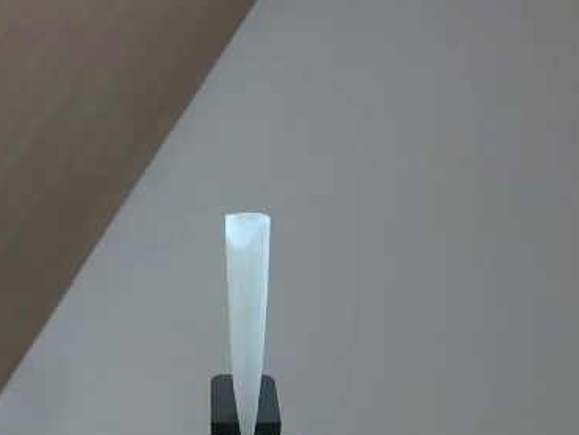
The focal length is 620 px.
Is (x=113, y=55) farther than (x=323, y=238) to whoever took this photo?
No

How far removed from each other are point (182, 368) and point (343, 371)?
19.7 centimetres

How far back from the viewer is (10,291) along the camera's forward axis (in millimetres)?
624

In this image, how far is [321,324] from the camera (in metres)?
0.742

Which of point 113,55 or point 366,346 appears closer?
point 113,55

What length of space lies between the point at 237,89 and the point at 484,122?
328 mm

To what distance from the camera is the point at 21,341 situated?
0.711 metres

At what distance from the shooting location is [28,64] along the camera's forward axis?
18.91 inches

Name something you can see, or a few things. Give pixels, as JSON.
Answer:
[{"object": "straw", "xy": [248, 294]}]

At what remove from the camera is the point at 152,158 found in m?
0.844

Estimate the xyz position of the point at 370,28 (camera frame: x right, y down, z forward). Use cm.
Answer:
(10.9, -25.9, 88.6)

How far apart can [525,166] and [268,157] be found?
12.40 inches

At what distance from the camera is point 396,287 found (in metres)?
0.745

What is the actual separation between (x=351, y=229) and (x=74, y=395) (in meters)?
0.403

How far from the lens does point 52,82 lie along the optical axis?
52.4cm

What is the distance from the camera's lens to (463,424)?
2.215ft

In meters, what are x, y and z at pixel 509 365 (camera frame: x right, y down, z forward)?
(0.239, 0.163, 0.693)

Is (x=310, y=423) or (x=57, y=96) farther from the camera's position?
(x=310, y=423)
